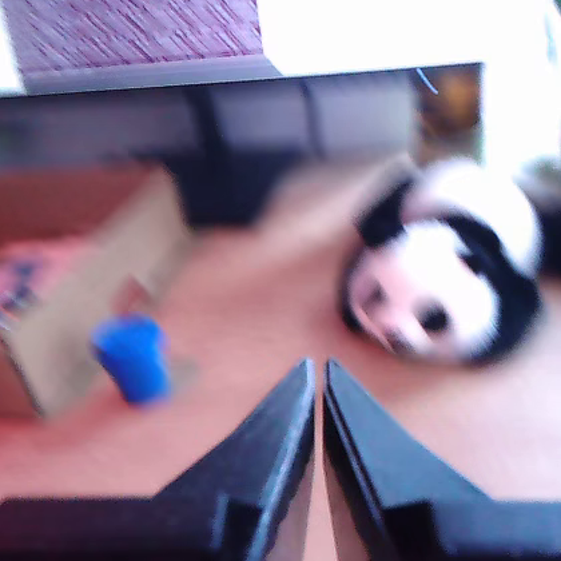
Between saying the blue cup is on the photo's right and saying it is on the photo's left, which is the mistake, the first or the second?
the first
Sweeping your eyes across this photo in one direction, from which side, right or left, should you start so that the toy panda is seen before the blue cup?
right
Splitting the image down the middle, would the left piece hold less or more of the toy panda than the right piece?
less
